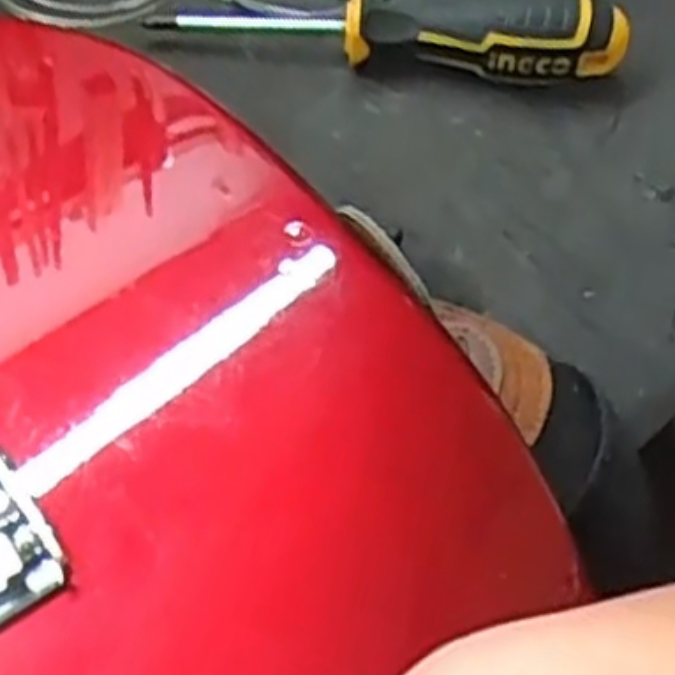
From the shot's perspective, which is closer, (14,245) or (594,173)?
(594,173)

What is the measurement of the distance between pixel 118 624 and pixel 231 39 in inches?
9.43

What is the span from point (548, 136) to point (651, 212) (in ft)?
0.15

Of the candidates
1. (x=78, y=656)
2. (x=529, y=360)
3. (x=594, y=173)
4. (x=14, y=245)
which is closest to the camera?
(x=78, y=656)

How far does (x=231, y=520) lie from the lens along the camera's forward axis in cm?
26.2

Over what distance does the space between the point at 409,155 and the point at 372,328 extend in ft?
0.38

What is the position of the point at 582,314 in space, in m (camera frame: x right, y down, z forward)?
(0.077, -0.007, 0.364)

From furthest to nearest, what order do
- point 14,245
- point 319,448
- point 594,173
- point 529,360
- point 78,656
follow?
point 14,245
point 594,173
point 529,360
point 319,448
point 78,656

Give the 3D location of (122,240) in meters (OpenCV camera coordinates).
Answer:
(-0.188, -0.085, 0.999)

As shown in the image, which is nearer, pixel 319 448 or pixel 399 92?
pixel 319 448

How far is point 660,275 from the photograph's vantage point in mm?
375

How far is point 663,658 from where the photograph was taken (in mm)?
180

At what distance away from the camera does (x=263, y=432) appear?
0.903 ft

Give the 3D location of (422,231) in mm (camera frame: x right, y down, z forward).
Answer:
(27, -34, 374)

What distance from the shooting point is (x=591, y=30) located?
397 millimetres

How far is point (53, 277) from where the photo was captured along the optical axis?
1.02 m

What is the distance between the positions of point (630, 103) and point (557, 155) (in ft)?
0.12

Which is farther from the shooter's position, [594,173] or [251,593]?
[594,173]

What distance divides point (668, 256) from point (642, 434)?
6.8 centimetres

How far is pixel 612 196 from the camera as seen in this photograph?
39.2 cm

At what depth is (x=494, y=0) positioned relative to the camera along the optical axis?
40.2cm

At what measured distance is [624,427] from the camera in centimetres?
34.0

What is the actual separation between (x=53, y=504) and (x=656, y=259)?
8.43 inches
